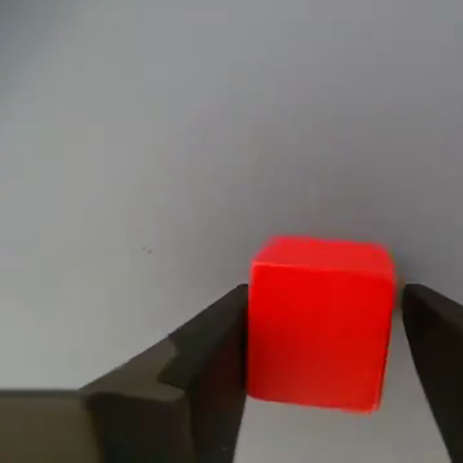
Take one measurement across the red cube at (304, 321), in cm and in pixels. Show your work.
Actual span ≈ 2.9 cm
Opposite edges: (248, 317), (389, 329)
Span in the image = √((389 − 248)² + (329 − 317)²) = 142 px
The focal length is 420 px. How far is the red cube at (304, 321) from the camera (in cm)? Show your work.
Distance from the camera = focal length × actual span / span in the image = 420 × 2.9 / 142 = 8.6 cm
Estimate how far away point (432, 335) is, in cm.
8.9
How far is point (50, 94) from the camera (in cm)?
11.2
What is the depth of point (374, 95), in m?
0.10
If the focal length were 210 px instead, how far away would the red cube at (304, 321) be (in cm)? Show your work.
Distance from the camera = focal length × actual span / span in the image = 210 × 2.9 / 142 = 4.3 cm
